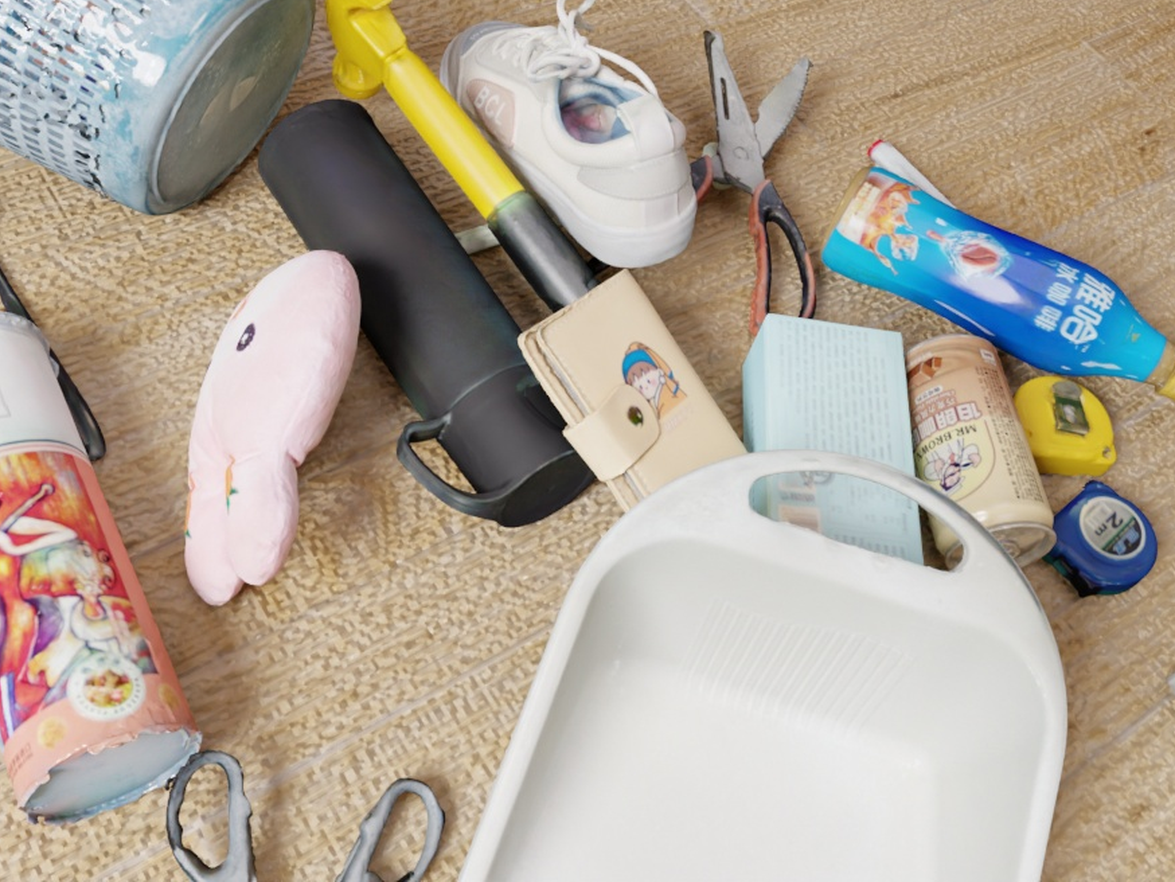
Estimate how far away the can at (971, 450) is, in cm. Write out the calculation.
Opposite edges: (960, 334), (1019, 565)
Physical size across the line of sight ≈ 12.2 cm
Size in pixels = √((1019 - 960)² + (565 - 334)²) = 238 px
Focal length ≈ 1230 px
Distance = focal length · physical size / size in pixels = 1230 · 12.2 / 238 = 63.1 cm
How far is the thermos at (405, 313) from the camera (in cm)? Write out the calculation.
Opposite edges: (310, 103), (523, 526)
Physical size across the line of sight ≈ 23.6 cm
Size in pixels = √((523 - 310)² + (526 - 103)²) = 474 px
Distance = focal length · physical size / size in pixels = 1230 · 23.6 / 474 = 61.2 cm
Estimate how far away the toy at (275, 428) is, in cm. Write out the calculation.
Opposite edges: (324, 251), (204, 602)
Physical size across the line of sight ≈ 16.5 cm
Size in pixels = √((324 - 204)² + (602 - 251)²) = 371 px
Distance = focal length · physical size / size in pixels = 1230 · 16.5 / 371 = 54.7 cm
